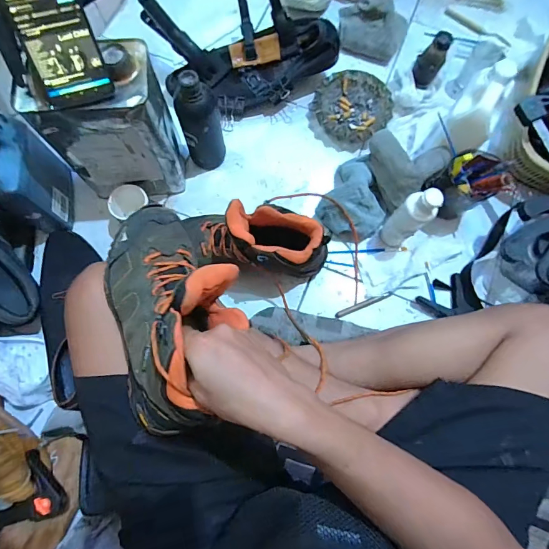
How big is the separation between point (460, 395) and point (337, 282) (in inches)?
10.15

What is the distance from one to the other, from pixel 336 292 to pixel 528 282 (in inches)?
12.81

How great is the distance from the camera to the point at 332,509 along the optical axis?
339 millimetres

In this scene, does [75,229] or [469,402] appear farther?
[75,229]

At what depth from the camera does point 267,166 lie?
69.1 centimetres

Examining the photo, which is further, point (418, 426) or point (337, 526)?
point (418, 426)

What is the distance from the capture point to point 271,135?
2.314ft

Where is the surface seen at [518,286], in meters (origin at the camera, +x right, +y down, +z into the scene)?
(0.426, 0.020, 0.629)

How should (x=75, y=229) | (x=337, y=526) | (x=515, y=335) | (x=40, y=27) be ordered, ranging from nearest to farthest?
(x=337, y=526) → (x=40, y=27) → (x=515, y=335) → (x=75, y=229)

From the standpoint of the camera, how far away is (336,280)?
634 millimetres

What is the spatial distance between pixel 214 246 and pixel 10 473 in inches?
15.35

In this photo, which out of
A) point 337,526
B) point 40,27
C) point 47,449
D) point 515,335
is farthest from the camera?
point 47,449

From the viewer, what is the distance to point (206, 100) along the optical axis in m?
0.543

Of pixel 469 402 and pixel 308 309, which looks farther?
pixel 308 309

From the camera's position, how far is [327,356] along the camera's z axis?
1.735 feet

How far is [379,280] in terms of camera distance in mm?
626

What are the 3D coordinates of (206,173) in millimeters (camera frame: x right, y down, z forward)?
(-130, -194, 693)

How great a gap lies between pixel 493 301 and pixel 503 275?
0.167 ft

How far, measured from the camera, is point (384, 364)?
1.645 ft

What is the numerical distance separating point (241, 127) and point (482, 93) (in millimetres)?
413

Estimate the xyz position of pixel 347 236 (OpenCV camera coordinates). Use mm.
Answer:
(129, -67, 639)

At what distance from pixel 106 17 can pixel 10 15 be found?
443 mm

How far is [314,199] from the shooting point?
65.8 cm
